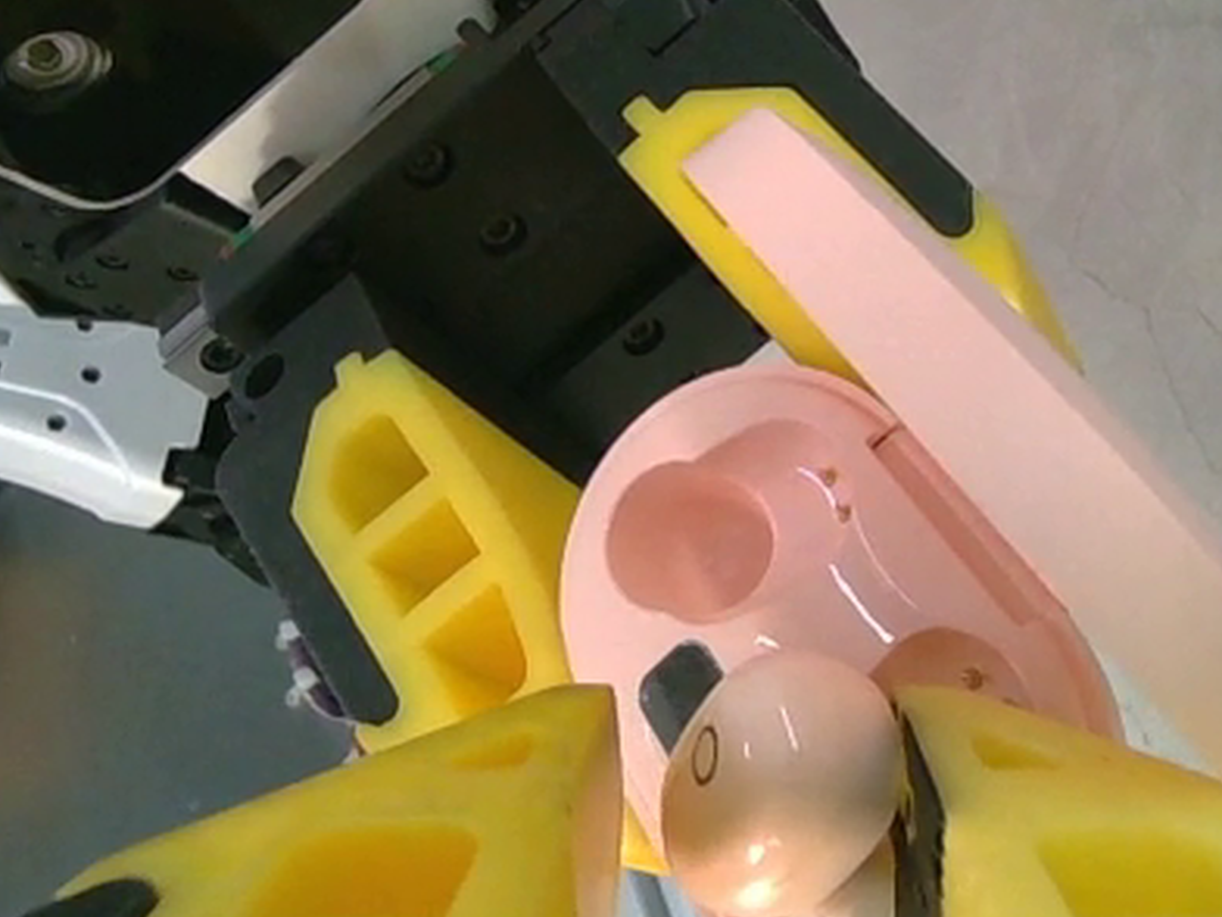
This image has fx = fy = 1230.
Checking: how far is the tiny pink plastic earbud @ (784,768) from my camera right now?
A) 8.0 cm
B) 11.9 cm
A) 8.0 cm
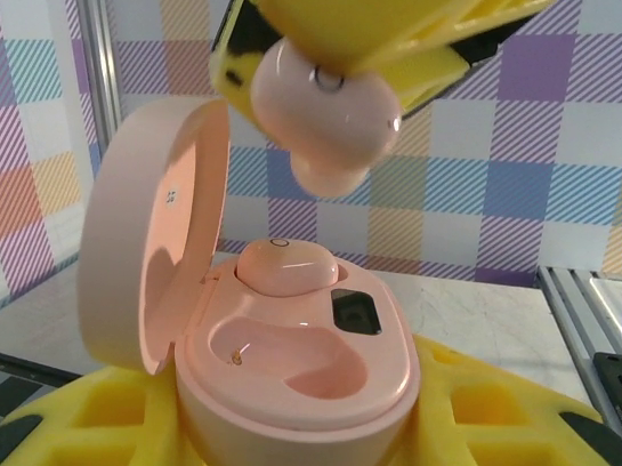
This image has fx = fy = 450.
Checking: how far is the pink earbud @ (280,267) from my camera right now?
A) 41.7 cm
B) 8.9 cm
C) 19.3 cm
B) 8.9 cm
